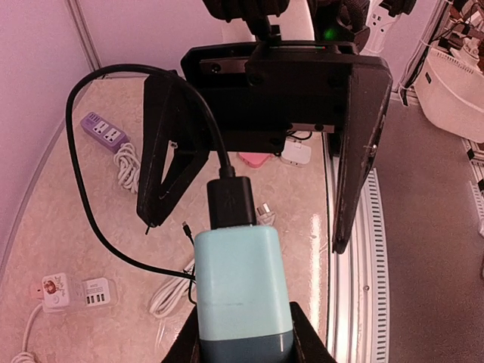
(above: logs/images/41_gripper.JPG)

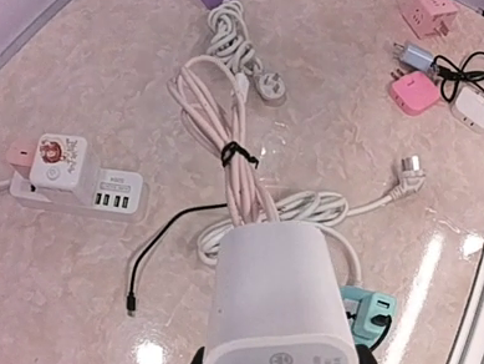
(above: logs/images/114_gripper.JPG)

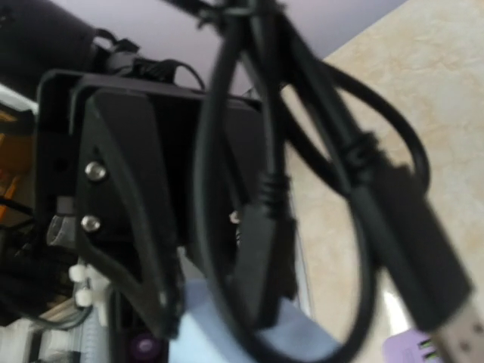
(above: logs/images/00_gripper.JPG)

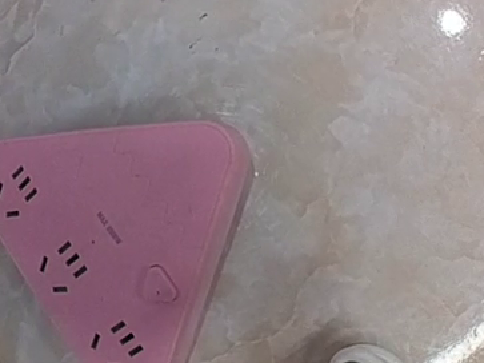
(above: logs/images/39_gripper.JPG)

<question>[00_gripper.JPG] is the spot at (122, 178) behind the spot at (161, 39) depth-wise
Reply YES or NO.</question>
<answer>NO</answer>
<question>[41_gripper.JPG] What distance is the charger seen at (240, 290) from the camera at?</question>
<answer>6.8 cm.</answer>
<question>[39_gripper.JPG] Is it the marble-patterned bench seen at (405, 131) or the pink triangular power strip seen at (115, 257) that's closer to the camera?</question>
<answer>That's the pink triangular power strip.</answer>
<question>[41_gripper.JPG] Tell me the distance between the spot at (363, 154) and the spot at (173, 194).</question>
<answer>~9.6 cm</answer>
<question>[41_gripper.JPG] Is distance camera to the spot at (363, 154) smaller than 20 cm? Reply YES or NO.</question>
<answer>YES</answer>
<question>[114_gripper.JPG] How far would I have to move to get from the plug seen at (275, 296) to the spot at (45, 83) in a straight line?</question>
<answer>The distance is about 57.8 cm.</answer>
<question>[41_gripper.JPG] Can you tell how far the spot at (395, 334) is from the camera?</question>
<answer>It's roughly 39.4 cm from the lens.</answer>
